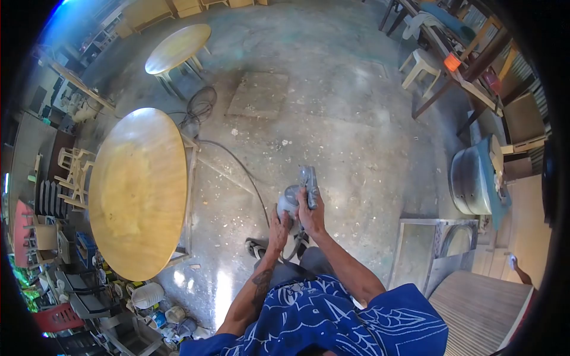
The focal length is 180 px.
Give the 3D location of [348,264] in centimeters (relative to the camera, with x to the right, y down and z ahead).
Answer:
(16.0, 19.4, 37.4)

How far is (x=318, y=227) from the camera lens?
0.418 metres

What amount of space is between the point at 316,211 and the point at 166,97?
1762 mm

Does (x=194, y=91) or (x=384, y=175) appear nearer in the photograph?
(x=384, y=175)

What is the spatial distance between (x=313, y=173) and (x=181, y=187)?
0.673 metres

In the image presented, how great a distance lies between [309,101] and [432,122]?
123.1cm

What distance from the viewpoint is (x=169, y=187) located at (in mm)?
800

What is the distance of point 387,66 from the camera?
137.4 centimetres

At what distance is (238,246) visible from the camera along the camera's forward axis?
4.171ft

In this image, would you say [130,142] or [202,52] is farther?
[202,52]

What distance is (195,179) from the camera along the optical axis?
137.1 centimetres

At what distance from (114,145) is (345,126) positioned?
176.4 centimetres

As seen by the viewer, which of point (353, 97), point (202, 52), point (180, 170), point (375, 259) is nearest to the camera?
point (180, 170)

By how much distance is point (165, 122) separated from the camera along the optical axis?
33.99 inches

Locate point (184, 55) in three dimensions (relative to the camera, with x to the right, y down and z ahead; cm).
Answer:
(-80.8, -107.4, 110.3)

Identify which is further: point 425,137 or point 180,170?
point 425,137

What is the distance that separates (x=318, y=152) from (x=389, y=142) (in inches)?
24.97

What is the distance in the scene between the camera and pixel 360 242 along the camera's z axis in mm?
1193

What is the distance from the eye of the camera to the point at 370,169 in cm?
128.9

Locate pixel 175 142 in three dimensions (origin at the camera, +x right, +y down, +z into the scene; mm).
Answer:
(-549, -210, 831)

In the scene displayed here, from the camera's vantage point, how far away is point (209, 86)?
1489 mm

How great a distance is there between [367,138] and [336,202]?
58.0 cm

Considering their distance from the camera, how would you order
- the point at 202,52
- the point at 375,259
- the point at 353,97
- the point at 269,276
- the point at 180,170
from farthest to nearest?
the point at 202,52 > the point at 353,97 > the point at 375,259 > the point at 180,170 > the point at 269,276
